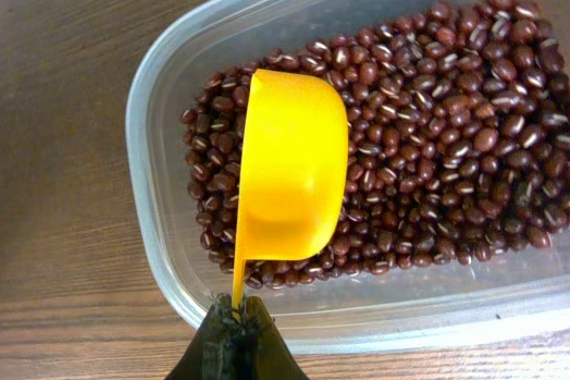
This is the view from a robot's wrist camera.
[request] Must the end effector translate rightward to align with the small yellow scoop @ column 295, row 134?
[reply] yes
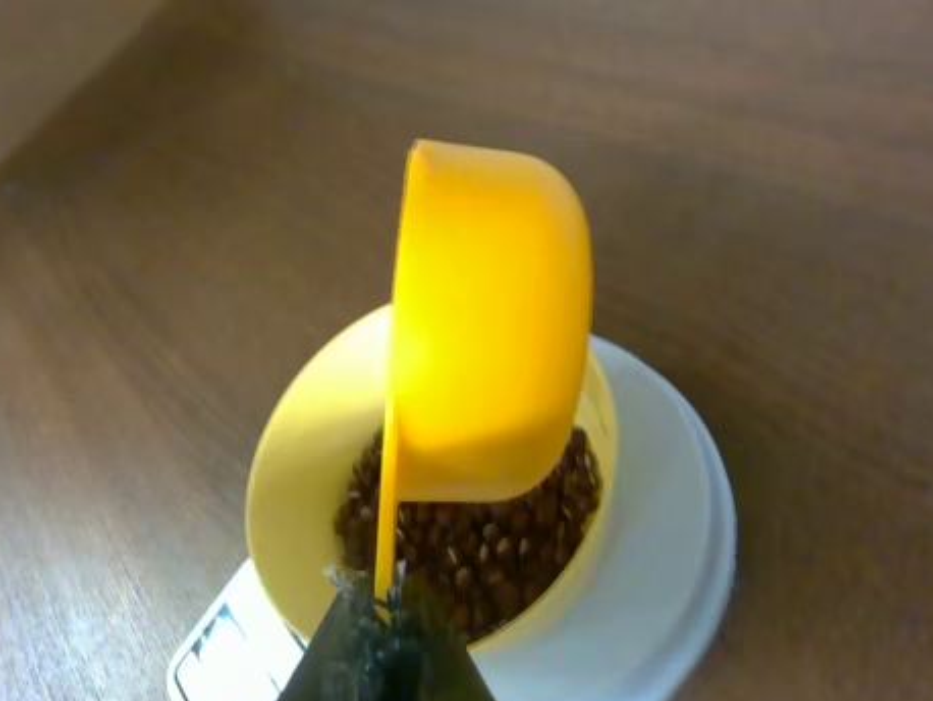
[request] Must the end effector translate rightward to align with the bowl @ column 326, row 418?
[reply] no
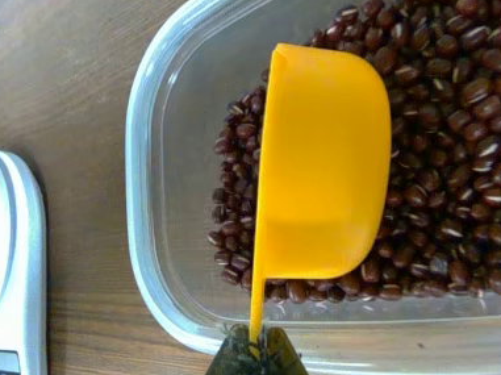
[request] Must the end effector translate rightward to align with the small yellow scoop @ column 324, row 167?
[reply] yes
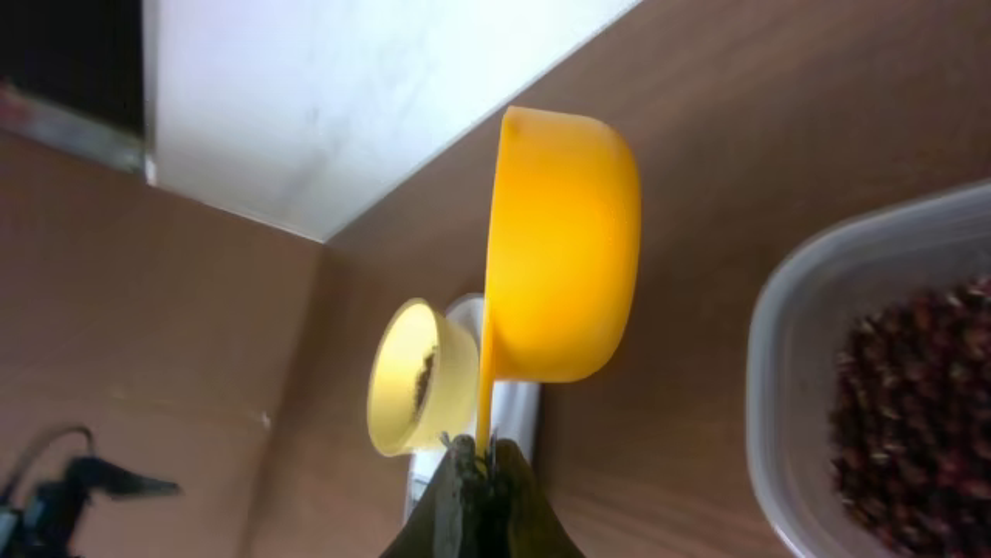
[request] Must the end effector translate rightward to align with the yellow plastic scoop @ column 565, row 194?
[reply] yes
